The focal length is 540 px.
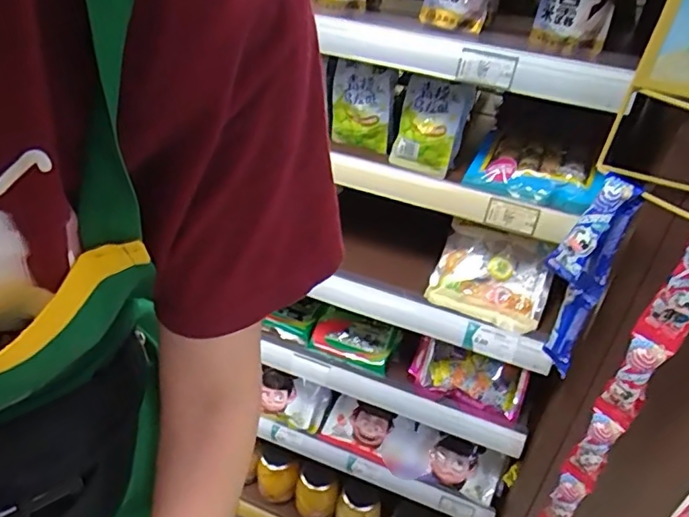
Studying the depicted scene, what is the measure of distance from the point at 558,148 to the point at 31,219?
25.45 inches

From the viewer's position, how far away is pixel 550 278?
73.7 cm

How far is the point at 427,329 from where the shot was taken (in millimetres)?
764

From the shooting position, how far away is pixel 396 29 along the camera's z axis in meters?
0.66

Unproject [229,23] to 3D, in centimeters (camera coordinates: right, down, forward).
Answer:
(-4.6, -9.4, 21.7)

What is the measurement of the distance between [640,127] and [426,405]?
50.5 cm

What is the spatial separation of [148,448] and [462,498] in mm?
671

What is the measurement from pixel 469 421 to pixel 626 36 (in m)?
0.60

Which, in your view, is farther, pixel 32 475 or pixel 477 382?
pixel 477 382

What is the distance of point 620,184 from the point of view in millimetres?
510

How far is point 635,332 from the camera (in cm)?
54.9

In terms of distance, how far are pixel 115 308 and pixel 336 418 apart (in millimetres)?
805

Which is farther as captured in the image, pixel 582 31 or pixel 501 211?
pixel 501 211

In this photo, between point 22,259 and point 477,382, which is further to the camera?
point 477,382

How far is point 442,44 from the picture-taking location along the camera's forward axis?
0.63 m

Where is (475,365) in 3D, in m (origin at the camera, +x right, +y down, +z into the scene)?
(0.205, 0.168, 0.850)

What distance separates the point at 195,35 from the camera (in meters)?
0.21

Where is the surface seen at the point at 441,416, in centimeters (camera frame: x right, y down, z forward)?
(15.4, 25.2, 86.1)

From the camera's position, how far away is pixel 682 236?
49.7cm

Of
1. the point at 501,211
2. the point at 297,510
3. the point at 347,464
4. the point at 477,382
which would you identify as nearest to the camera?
the point at 501,211

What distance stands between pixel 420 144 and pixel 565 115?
0.674 feet

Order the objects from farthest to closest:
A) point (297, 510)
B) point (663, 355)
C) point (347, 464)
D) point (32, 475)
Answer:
point (297, 510) > point (347, 464) > point (663, 355) > point (32, 475)

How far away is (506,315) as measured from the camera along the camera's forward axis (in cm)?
72.4
